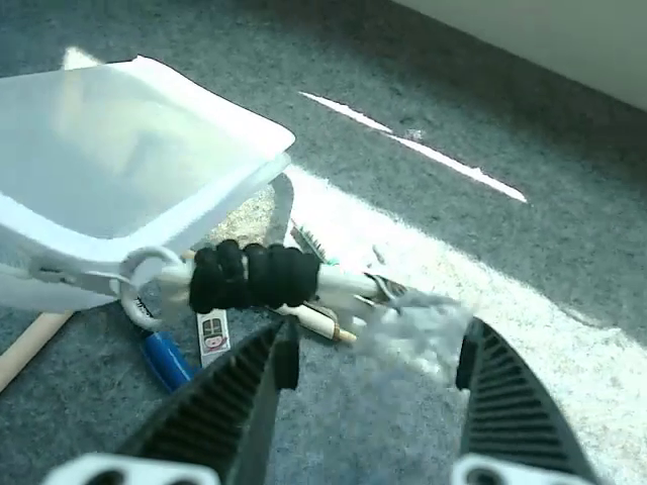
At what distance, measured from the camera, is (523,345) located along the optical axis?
0.915 feet

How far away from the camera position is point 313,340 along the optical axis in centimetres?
26.6

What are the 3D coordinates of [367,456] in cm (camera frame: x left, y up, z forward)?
(-1.7, -11.1, 23.8)

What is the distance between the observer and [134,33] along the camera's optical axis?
1.270 ft

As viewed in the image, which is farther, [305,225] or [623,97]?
[623,97]

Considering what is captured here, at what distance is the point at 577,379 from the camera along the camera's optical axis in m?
0.272

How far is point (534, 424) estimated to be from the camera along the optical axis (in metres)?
0.086

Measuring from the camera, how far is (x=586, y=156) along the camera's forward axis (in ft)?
1.214

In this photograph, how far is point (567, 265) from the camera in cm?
31.3

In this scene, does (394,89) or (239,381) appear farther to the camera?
(394,89)

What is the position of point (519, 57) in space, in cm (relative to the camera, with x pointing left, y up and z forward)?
(-17.2, 17.4, 42.9)

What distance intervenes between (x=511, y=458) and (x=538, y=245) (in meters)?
0.268

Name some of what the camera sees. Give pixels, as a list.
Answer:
- crumpled clear scrap (414, 327)

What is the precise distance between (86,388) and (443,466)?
192 mm

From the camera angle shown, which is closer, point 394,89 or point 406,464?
point 406,464

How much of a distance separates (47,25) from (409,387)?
1.339ft

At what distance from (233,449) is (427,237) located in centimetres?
24.7

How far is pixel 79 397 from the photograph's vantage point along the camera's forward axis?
238mm
